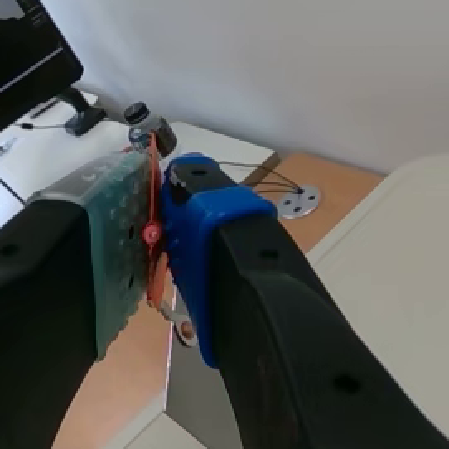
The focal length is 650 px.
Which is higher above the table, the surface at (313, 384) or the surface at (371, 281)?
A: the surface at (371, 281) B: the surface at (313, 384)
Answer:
B
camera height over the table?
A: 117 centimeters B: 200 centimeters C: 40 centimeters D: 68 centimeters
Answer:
C
